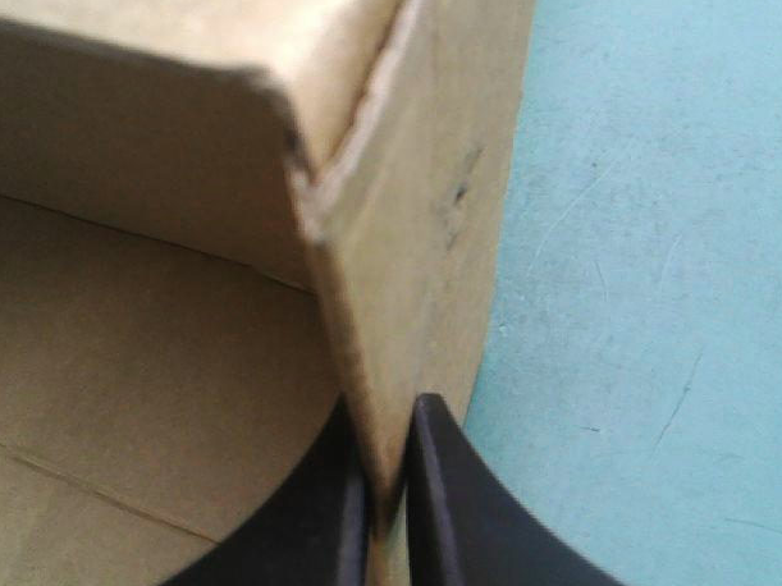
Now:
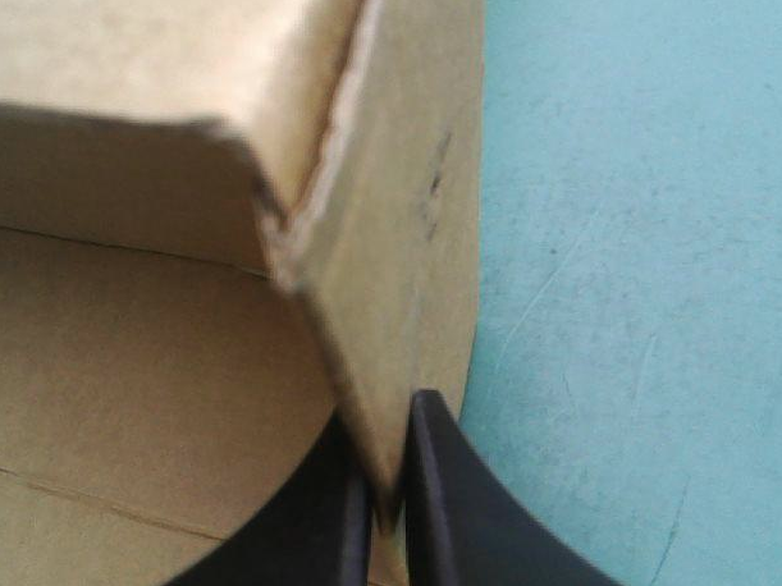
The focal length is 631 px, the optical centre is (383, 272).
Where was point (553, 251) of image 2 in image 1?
[594, 164]
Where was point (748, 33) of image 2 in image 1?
[772, 14]
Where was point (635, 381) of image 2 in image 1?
[660, 269]
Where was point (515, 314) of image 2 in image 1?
[556, 211]
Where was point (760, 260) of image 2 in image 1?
[774, 184]
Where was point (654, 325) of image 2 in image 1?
[679, 228]
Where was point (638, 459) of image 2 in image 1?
[658, 329]
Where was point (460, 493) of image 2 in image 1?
on the gripper
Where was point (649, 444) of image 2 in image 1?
[669, 318]
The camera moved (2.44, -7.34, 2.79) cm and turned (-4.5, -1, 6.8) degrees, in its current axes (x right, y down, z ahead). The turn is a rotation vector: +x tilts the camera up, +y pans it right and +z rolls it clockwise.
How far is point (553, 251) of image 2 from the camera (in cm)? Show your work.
In image 1: (594, 164)
Lens distortion: small
With the camera's turn undone = (594, 164) rotated by (4.5, 1, -6.8) degrees = (593, 86)
Shift in y = 86 - 251 = -165 px
Pixels from centre = 86 - 272 = -186 px
Depth = (focal length · move down - pixels from centre · move ahead) / shift = (631 · (-7.34) - (-186) · 2.79) / (-165) = (-4631.54 - (-518.94)) / (-165) = -4112.6 / (-165) = 24.9 cm
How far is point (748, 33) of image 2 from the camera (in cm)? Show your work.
In image 1: (772, 14)
Lens distortion: small
With the camera's turn undone = (772, 14) rotated by (4.5, 1, -6.8) degrees = (765, -97)
Shift in y = -97 - 33 = -130 px
Pixels from centre = -97 - 272 = -369 px
Depth = (focal length · move down - pixels from centre · move ahead) / shift = (631 · (-7.34) - (-369) · 2.79) / (-130) = (-4631.54 - (-1029.51)) / (-130) = -3602.03 / (-130) = 27.7 cm
